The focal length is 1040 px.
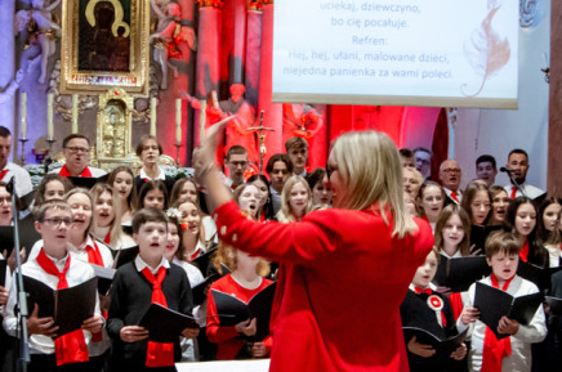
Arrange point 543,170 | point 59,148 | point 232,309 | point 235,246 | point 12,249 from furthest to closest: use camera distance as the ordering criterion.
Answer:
point 59,148 > point 543,170 > point 12,249 > point 232,309 > point 235,246

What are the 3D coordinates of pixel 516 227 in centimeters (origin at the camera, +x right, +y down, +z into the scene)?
(145, 25, 638)

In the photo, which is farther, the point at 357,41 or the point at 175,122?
the point at 175,122

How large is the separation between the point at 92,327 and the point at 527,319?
6.89 ft

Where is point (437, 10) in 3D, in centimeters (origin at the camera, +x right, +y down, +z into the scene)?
(104, -115, 699)

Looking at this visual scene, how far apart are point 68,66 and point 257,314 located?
11922 millimetres

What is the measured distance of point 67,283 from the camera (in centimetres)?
493

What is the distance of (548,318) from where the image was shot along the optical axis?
18.9 feet

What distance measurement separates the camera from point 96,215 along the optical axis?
6.28m

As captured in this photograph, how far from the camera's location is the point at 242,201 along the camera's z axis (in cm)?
628

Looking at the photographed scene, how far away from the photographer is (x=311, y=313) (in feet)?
9.76

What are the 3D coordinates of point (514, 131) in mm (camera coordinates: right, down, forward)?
(2590, -596, 11541)

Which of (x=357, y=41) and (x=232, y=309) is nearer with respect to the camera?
(x=232, y=309)

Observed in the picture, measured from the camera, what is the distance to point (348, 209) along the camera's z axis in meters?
2.98

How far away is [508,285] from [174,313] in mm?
1977

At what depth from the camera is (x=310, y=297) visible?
118 inches

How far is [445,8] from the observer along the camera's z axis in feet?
23.0

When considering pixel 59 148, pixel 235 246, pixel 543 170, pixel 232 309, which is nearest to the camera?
pixel 235 246

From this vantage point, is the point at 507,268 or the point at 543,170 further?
the point at 543,170

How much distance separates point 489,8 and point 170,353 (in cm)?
346

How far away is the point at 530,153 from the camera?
36.3 feet

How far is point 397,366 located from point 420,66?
4153 mm

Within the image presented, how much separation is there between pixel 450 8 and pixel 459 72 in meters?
0.43
